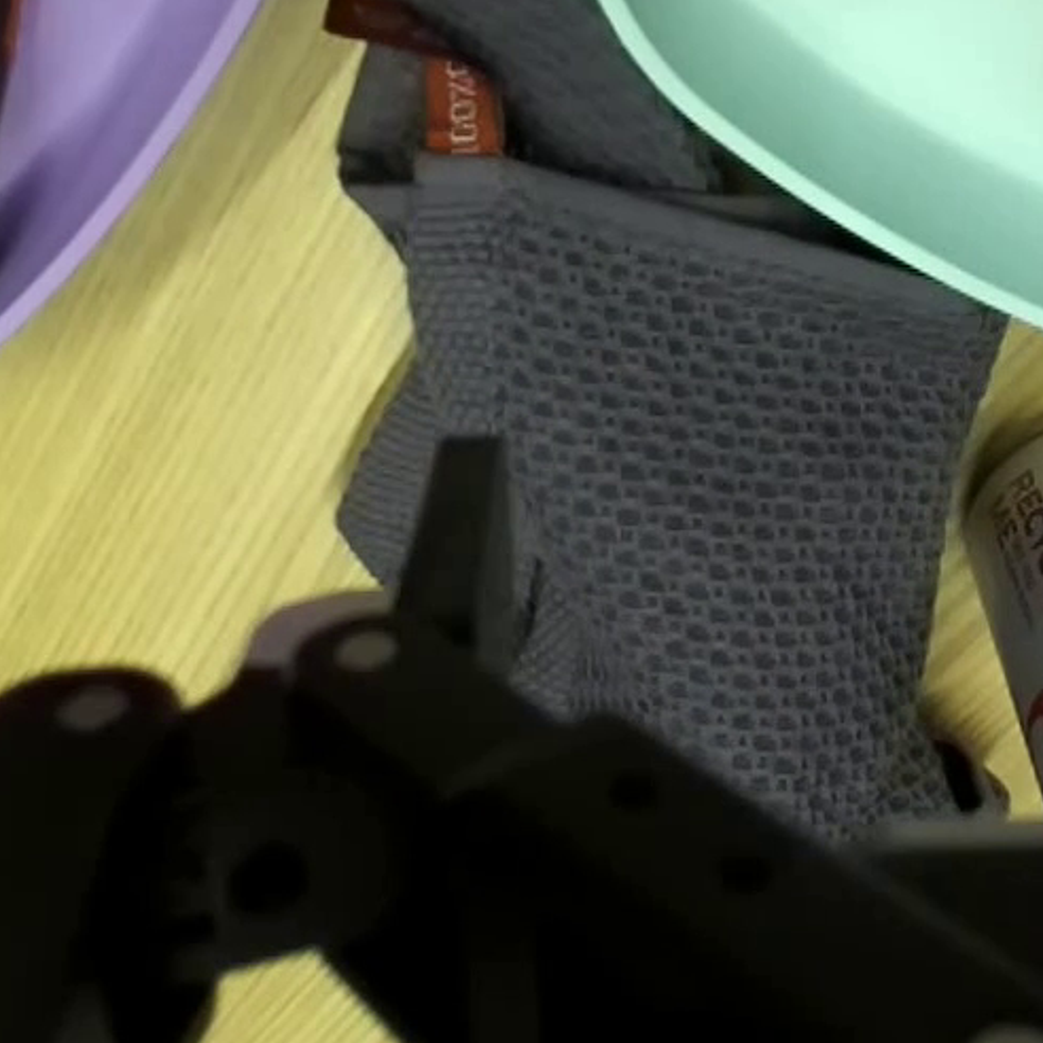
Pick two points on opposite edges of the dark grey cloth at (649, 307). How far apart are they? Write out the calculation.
True size ≈ 11.0 cm
Opposite edges: (408, 295), (1005, 326)
Size in pixels = sqrt((1005 - 408)^2 + (326 - 295)^2) = 598 px
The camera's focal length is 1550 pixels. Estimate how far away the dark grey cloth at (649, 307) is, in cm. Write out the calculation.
Distance = focal length * true size / size in pixels = 1550 * 11.0 / 598 = 28.5 cm
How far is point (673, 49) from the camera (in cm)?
25.6
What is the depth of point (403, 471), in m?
0.314
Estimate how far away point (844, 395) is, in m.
0.285
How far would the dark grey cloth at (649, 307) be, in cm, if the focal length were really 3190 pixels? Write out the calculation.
Distance = focal length * true size / size in pixels = 3190 * 11.0 / 598 = 58.7 cm
